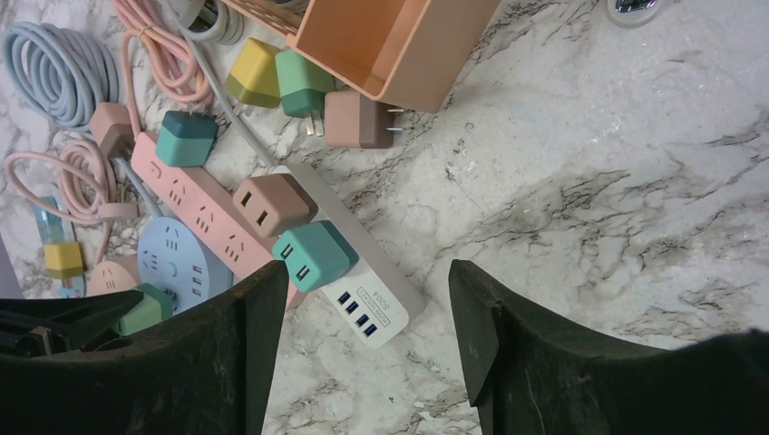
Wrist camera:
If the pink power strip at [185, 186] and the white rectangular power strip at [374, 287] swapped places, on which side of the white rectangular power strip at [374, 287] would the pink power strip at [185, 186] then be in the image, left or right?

Right.

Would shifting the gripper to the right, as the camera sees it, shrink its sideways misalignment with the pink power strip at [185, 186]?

No.

